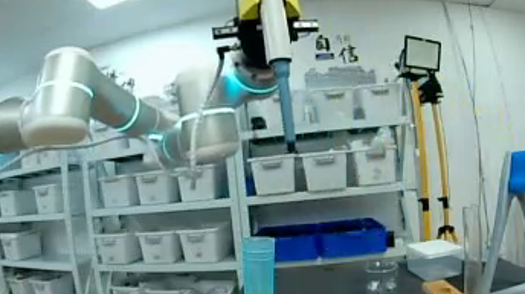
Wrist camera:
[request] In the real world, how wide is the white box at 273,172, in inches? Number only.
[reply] 9.6
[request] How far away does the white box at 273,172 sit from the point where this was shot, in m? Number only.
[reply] 1.976
